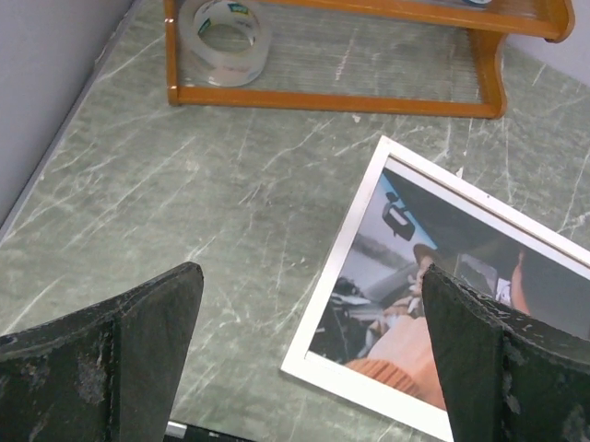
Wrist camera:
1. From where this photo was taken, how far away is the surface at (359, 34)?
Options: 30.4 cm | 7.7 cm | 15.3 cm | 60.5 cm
60.5 cm
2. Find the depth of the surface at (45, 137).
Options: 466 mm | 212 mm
466 mm
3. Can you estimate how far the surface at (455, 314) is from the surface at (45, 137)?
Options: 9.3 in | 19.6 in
19.6 in
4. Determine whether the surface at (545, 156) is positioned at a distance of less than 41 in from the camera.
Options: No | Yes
Yes
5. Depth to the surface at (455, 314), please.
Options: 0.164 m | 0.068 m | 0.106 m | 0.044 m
0.106 m
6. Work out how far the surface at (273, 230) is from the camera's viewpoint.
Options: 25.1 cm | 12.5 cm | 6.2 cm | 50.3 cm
50.3 cm
